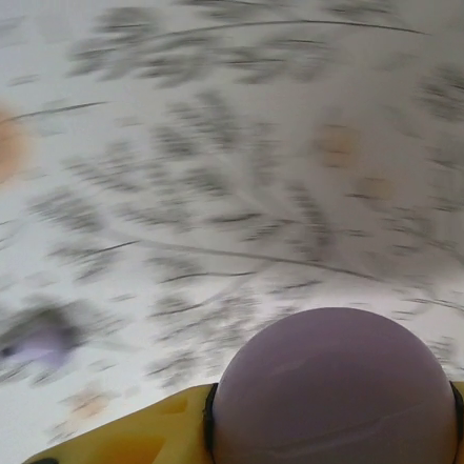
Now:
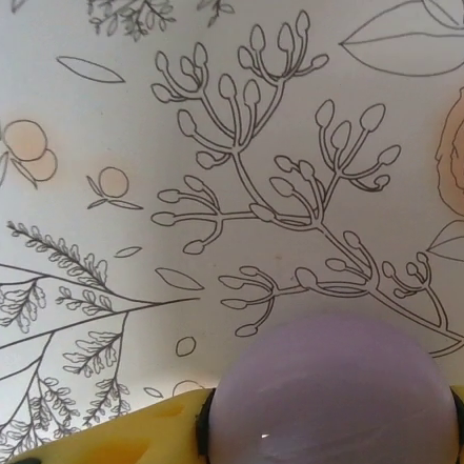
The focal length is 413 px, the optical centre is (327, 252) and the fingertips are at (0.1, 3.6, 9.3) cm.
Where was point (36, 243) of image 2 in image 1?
[300, 200]
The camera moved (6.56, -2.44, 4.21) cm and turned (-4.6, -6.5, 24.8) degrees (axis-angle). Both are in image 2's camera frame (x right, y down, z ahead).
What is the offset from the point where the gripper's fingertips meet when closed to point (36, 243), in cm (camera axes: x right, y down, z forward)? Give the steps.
In image 1: (300, 200)
Lens distortion: small
Corrected for the turn = (300, 200) rotated by (4.6, 6.5, -24.8) degrees = (319, 174)
Parallax in x = 319 - 36 = 283 px
Pixels from centre = 319 - 327 = -8 px
Depth = (focal length × move right - pixels from centre × move ahead) / parallax = (413 × 6.56 - (-8) × 4.21) / 283 = (2709.28 - (-33.68)) / 283 = 2742.96 / 283 = 9.7 cm
Right of the camera = (x - centre x) × depth / focal length = (36 - 327) × 9.7 / 413 = -6.8 cm
Down from the camera = (y - centre y) × depth / focal length = (243 - 252) × 9.7 / 413 = -0.2 cm
From the fingertips = (right, down, depth) - fingertips = (-6.8, -0.2, 9.7) - (0.1, 3.6, 9.3) = (-6.9, -3.8, 0.4) cm
Between the fingers? no
